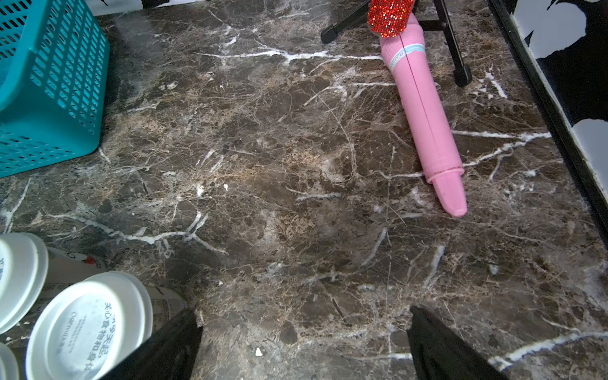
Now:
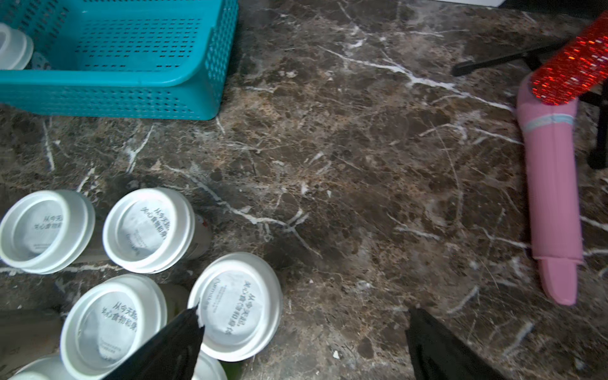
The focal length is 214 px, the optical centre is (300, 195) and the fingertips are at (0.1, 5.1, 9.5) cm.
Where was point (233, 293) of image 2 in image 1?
[95, 322]
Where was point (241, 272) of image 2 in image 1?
[98, 294]
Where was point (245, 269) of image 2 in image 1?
[99, 290]
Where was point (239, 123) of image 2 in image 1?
[124, 148]
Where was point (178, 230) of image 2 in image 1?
[15, 274]
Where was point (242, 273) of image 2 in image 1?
[100, 295]
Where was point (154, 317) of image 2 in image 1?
out of view
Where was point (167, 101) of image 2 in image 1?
[19, 143]
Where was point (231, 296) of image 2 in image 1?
[92, 326]
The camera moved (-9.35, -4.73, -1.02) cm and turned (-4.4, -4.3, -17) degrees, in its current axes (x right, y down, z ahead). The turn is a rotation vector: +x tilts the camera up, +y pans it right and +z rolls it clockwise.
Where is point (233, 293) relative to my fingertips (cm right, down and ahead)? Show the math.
Same point in image 1: (95, 322)
Lens distortion: small
Without the rotation = (95, 322) rotated by (4.4, 4.3, 17) degrees = (106, 237)
Shift in x = 106 - 233 = -127 px
Pixels from centre = 106 - 300 = -194 px
Depth = (focal length * move right - pixels from centre * move ahead) / shift = (214 * (-9.35) - (-194) * (-1.02)) / (-127) = (-2000.9 - 197.88) / (-127) = -2198.78 / (-127) = 17.3 cm
Right of the camera ≈ -5.4 cm
Down from the camera ≈ 7.5 cm
Offset = (right, down, depth) - fingertips = (-5.4, 7.5, 17.3) - (0.1, 5.1, 9.5) = (-5.5, 2.4, 7.8) cm
Between the fingers? no
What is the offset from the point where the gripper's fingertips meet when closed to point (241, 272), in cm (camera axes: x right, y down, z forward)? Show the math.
Same point in image 1: (98, 294)
Lens distortion: small
Without the rotation = (98, 294) rotated by (4.4, 4.3, 17) degrees = (114, 214)
Shift in x = 114 - 241 = -127 px
Pixels from centre = 114 - 300 = -186 px
Depth = (focal length * move right - pixels from centre * move ahead) / shift = (214 * (-9.35) - (-186) * (-1.02)) / (-127) = (-2000.9 - 189.72) / (-127) = -2190.62 / (-127) = 17.2 cm
Right of the camera ≈ -4.8 cm
Down from the camera ≈ 5.8 cm
Offset = (right, down, depth) - fingertips = (-4.8, 5.8, 17.2) - (0.1, 5.1, 9.5) = (-4.9, 0.7, 7.7) cm
Between the fingers? no
